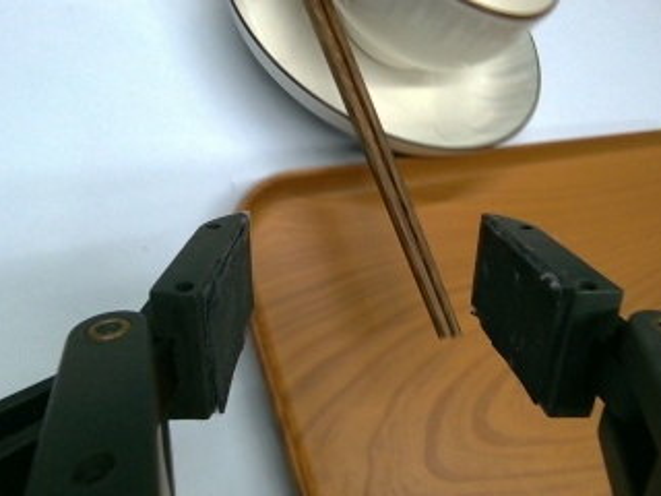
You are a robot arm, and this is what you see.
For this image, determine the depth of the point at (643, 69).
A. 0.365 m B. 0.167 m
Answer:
A. 0.365 m
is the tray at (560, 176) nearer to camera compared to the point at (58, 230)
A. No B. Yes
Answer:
A. No
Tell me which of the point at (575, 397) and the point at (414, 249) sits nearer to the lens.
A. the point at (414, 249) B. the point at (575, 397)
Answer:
B. the point at (575, 397)
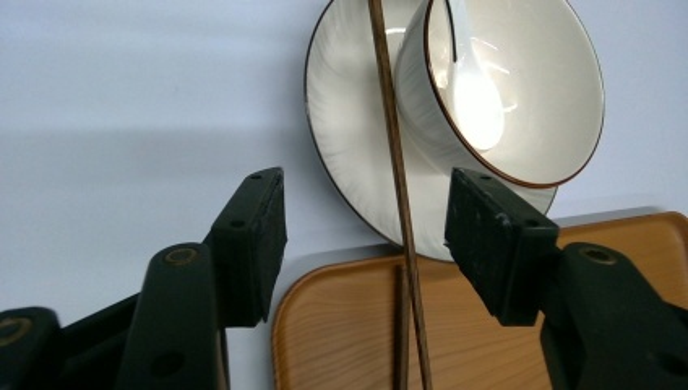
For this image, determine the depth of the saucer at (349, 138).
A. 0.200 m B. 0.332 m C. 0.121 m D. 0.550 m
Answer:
A. 0.200 m
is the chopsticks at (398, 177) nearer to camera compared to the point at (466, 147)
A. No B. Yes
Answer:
A. No
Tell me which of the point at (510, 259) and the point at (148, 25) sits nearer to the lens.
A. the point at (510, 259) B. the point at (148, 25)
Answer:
A. the point at (510, 259)
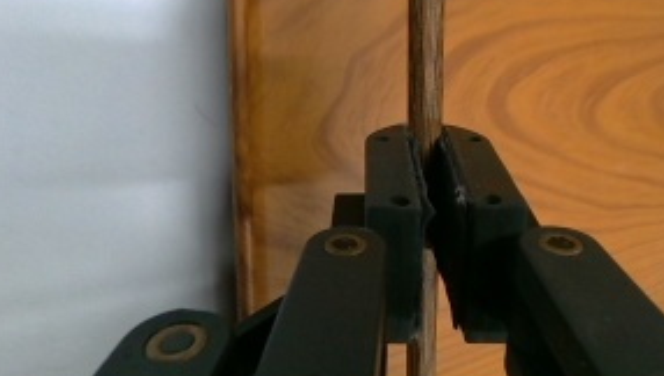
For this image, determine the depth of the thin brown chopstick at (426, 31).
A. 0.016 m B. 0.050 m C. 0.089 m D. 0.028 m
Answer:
C. 0.089 m
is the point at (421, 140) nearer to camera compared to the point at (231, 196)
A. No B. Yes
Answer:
B. Yes
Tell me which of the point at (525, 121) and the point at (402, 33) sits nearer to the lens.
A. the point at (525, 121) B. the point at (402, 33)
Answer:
B. the point at (402, 33)
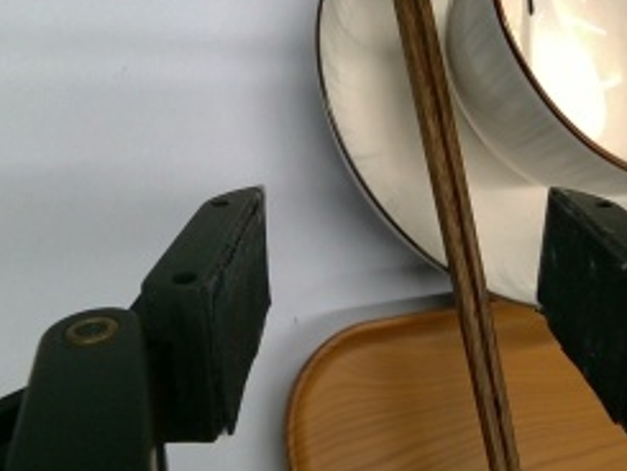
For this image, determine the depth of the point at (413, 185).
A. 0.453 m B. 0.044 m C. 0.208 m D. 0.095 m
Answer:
C. 0.208 m
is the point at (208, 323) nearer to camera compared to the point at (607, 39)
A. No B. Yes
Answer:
B. Yes
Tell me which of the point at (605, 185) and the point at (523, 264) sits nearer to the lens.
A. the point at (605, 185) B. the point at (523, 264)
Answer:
A. the point at (605, 185)
